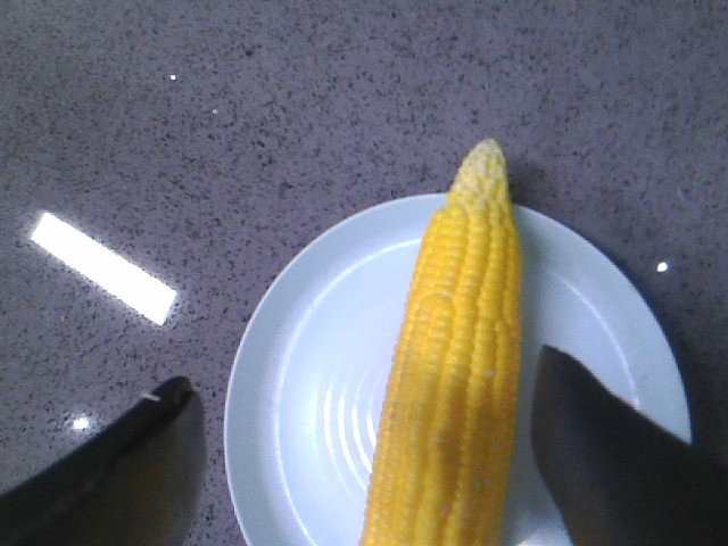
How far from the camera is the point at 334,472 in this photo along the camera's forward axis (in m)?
0.239

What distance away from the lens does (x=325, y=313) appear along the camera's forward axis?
0.858 ft

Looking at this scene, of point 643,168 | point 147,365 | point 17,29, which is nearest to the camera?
point 643,168

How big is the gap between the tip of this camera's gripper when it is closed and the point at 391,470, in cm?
8.0

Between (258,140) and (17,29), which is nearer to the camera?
(258,140)

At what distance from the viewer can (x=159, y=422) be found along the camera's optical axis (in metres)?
0.095

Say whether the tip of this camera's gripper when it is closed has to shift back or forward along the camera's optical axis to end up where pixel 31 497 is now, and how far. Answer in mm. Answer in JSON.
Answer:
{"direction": "back", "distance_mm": 43}

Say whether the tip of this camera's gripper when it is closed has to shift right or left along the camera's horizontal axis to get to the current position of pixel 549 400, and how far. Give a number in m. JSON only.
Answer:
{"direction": "right", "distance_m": 0.034}

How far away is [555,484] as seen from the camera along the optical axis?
0.108 meters

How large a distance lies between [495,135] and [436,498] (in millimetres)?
160

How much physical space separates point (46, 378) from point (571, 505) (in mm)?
309

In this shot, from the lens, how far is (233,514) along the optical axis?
0.255 m

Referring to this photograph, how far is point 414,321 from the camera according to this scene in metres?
0.203

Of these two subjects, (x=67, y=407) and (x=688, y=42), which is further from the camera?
(x=67, y=407)

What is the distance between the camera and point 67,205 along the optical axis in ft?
1.159

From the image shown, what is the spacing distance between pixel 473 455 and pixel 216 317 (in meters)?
0.157

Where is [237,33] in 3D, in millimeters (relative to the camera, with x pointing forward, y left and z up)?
(339, 74, 136)

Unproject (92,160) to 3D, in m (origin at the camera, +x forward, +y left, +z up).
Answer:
(0.356, 0.169, 0.062)

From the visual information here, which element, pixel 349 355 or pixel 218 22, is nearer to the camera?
pixel 349 355

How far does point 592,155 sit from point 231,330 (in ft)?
0.616

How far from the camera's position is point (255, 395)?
0.253 metres

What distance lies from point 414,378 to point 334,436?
0.068m

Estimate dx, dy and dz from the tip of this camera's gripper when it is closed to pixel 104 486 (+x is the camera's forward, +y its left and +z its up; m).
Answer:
(-0.039, 0.038, 0.001)

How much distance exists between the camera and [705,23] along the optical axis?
238 millimetres

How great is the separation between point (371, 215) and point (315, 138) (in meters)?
0.070

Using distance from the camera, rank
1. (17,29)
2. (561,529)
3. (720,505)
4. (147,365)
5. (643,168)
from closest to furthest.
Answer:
1. (720,505)
2. (561,529)
3. (643,168)
4. (147,365)
5. (17,29)

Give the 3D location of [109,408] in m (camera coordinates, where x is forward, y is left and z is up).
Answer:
(0.299, 0.132, -0.079)
